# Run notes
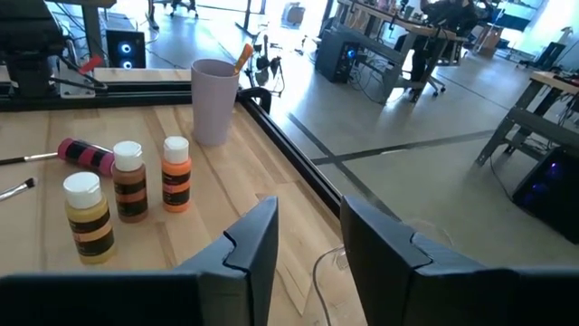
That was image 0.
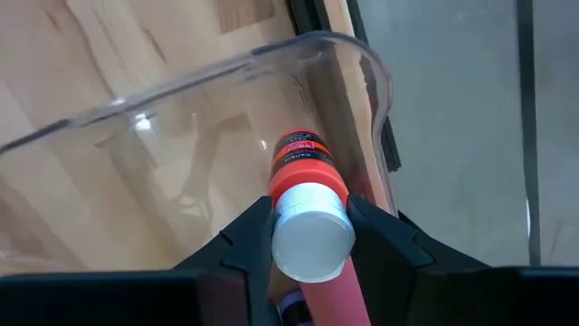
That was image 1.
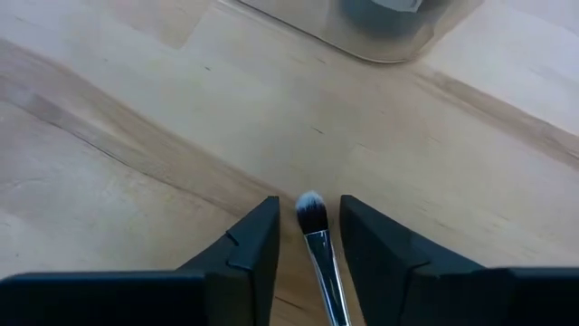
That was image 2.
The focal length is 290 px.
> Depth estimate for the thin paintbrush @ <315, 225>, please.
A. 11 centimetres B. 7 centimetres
A
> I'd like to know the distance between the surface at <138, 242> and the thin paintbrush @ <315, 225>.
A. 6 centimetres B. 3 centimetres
A
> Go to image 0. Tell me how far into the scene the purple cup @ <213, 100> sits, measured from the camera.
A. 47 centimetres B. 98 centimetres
A
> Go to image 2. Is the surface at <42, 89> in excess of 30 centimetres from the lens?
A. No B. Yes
A
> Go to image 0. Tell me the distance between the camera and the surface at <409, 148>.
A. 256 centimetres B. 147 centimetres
A
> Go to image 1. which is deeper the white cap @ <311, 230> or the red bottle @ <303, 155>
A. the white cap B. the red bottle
B
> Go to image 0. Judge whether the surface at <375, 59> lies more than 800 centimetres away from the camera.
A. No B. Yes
A
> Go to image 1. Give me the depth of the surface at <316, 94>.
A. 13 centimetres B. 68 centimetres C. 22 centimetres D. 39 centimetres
C
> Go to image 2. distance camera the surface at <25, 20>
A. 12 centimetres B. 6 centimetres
A
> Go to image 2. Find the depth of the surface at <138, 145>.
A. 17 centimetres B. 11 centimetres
B
